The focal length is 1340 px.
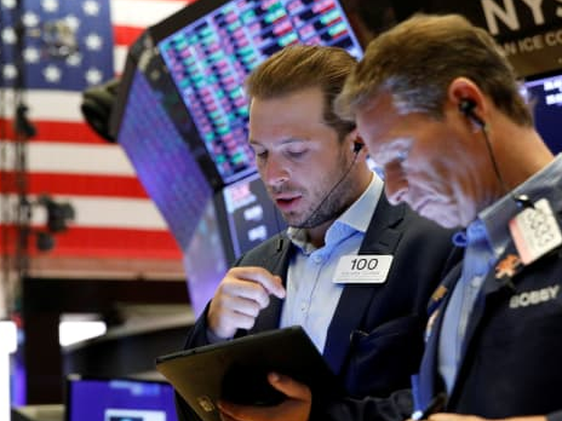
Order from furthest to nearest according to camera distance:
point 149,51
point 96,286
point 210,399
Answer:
point 96,286 > point 149,51 > point 210,399

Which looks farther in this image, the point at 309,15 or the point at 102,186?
the point at 102,186

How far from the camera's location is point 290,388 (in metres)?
2.27

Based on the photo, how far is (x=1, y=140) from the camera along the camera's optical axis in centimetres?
1050

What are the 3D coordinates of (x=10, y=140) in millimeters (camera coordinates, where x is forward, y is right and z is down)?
(10630, -2137, -550)

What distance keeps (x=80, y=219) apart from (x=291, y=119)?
8.31 metres

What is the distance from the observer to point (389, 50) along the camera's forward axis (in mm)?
1995

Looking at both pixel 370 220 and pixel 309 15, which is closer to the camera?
pixel 370 220

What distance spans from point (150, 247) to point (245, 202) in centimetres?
592

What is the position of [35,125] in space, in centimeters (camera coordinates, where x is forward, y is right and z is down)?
(1060, -193, -67)

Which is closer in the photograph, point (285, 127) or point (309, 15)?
point (285, 127)

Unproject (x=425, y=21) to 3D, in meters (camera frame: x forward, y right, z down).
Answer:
(2.02, 0.22, -0.29)

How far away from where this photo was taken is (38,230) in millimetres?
10612

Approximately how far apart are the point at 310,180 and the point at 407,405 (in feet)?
1.73

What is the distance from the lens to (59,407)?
20.2 feet

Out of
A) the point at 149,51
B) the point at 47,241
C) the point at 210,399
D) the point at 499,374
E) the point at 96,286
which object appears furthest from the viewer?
the point at 47,241

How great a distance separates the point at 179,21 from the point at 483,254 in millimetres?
3165

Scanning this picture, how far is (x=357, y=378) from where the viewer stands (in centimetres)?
243

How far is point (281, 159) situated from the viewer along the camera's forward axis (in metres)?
2.62

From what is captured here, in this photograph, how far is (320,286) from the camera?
259 centimetres

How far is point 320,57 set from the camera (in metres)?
2.66

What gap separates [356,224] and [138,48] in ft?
9.82

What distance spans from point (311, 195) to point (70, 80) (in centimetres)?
834
